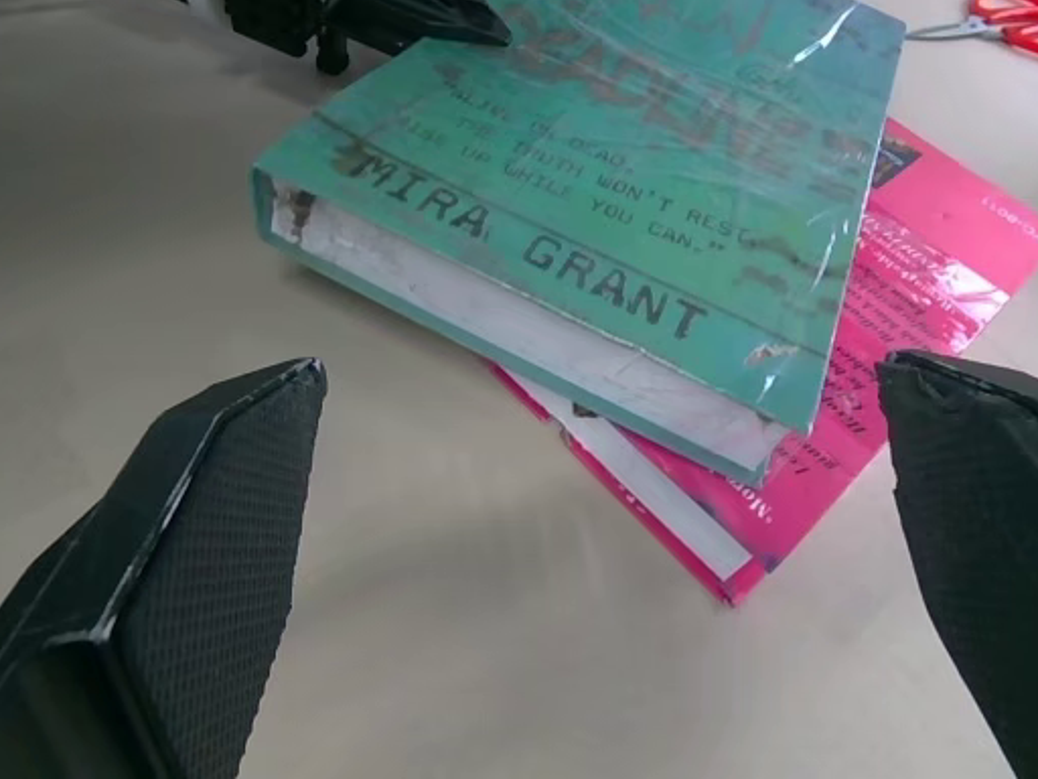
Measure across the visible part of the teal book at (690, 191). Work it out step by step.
Physical size ≈ 16.0 cm
Opposite edges: (400, 58), (849, 264)
Size in the image = sqrt((849 - 400)^2 + (264 - 58)^2) = 494 px
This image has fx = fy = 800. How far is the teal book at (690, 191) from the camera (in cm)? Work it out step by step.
Depth = focal length * physical size / size in the image = 800 * 16.0 / 494 = 25.9 cm
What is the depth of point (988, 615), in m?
0.075
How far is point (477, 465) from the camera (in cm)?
23.1
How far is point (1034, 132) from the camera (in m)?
0.434
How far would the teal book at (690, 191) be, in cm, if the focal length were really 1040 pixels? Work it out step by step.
Depth = focal length * physical size / size in the image = 1040 * 16.0 / 494 = 33.7 cm
